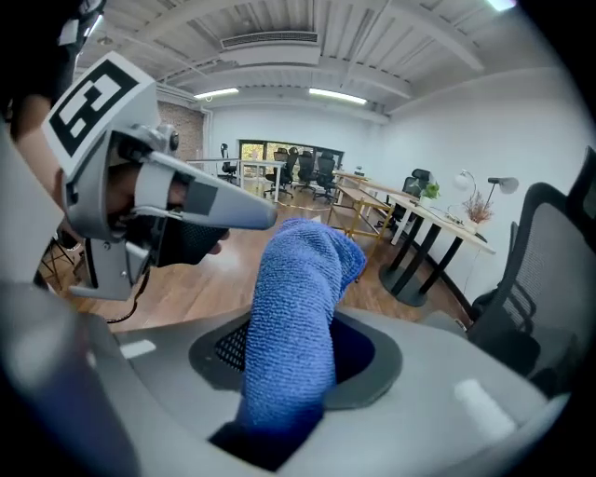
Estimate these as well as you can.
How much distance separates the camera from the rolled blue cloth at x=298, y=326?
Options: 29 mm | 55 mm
55 mm

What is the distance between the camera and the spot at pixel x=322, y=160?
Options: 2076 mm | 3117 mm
3117 mm

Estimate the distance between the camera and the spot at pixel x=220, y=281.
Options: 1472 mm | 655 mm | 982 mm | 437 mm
982 mm

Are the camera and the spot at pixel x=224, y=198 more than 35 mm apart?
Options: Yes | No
Yes

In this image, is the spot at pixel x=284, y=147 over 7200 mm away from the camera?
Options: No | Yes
No

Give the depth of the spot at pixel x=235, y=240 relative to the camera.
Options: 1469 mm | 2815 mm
1469 mm

